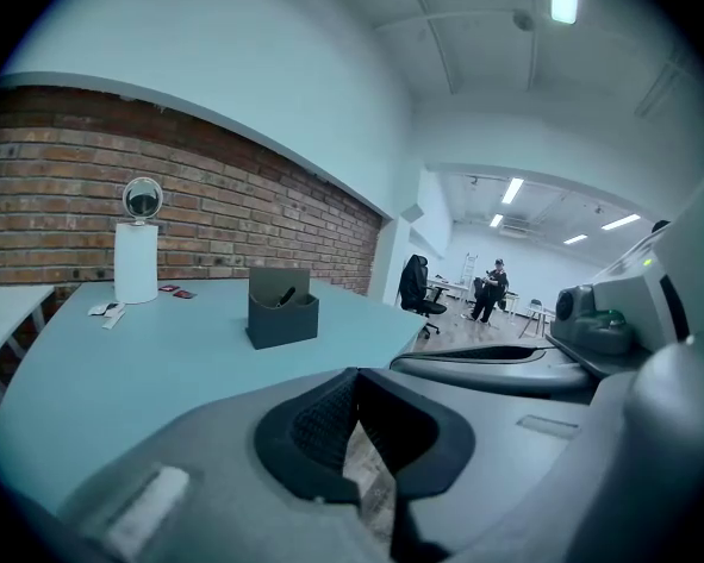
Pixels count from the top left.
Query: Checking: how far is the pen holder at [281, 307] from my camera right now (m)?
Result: 0.36 m
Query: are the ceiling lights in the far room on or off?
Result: The ceiling lights in the far room are on.
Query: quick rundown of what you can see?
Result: A table with a dark organizer, a white cylinder with a round shiny top and some small red and white items, plus a brick wall, an office chair, a person, and more tables in the back.
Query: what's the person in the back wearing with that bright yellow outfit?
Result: The outfit is dark, not yellow.
